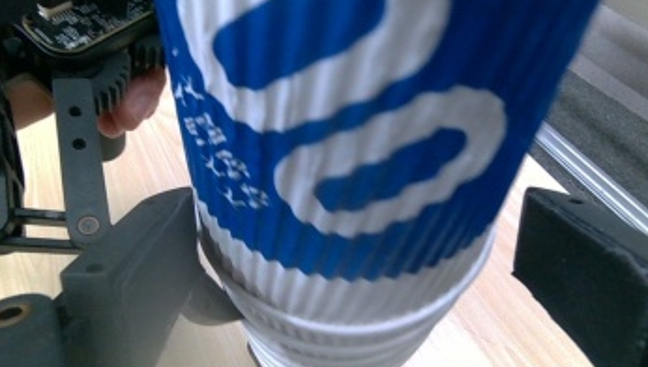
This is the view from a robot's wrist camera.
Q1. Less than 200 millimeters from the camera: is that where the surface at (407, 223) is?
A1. Yes

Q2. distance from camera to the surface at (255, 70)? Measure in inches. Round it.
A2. 2

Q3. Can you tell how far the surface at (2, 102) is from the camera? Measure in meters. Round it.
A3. 0.11

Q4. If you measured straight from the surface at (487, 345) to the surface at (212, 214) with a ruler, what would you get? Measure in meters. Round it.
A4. 0.36

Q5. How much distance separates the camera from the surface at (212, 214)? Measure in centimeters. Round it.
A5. 8

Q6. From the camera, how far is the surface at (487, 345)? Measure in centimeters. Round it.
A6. 36

